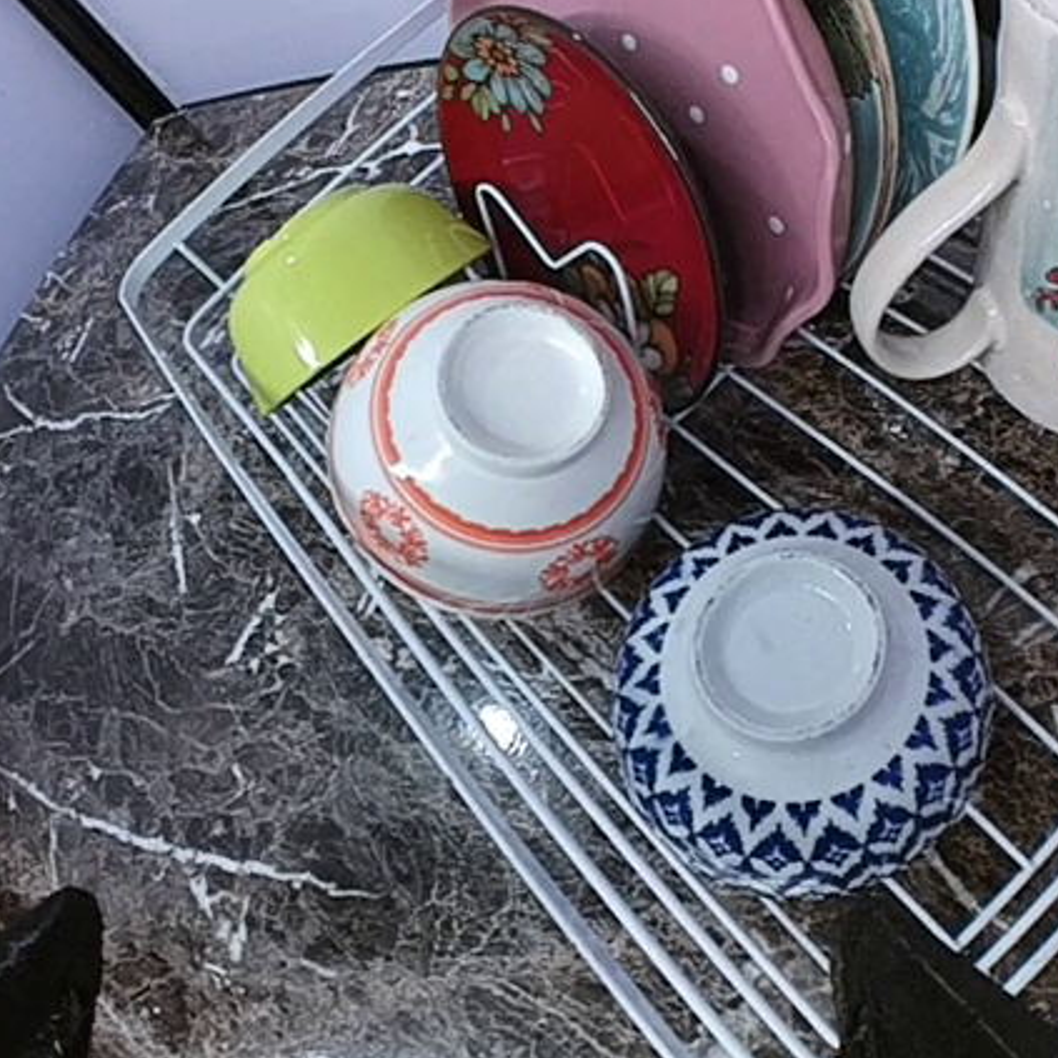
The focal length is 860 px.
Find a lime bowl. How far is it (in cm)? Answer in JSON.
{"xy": [346, 271], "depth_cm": 28.0}
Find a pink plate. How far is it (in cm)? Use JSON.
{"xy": [691, 48], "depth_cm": 23.3}
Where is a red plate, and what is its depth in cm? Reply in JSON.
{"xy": [591, 171], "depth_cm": 26.2}
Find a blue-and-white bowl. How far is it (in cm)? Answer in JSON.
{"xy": [804, 699], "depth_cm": 18.8}
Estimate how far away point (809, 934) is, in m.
0.229
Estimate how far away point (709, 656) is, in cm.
20.2
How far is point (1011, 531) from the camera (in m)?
0.252
